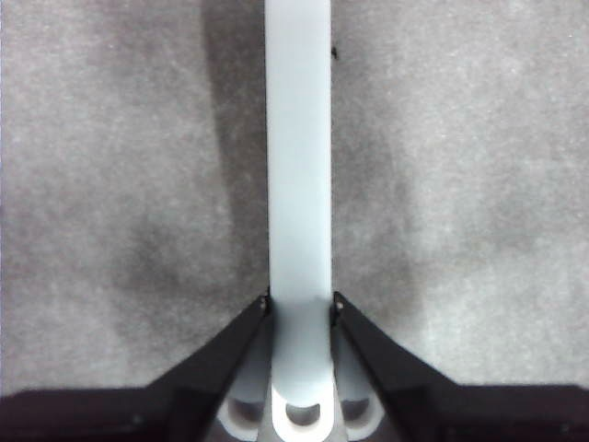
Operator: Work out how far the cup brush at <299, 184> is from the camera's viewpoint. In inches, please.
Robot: Depth: 4.5 in.
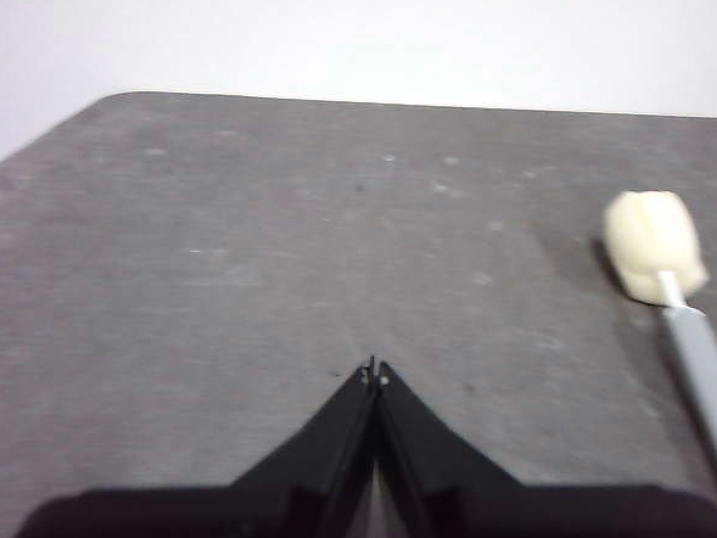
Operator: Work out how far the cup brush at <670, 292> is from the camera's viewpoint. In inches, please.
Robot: Depth: 13.5 in.
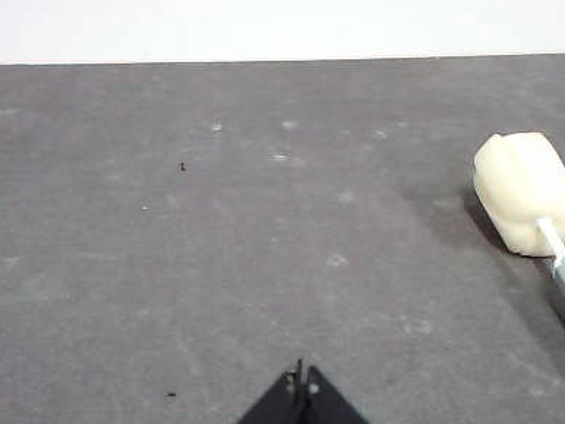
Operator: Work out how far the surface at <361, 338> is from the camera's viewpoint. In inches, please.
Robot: Depth: 12.9 in.
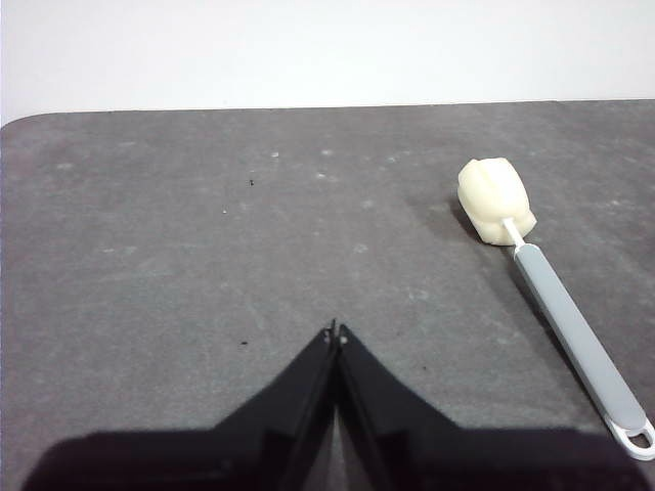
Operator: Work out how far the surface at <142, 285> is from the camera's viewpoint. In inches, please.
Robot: Depth: 13.5 in.
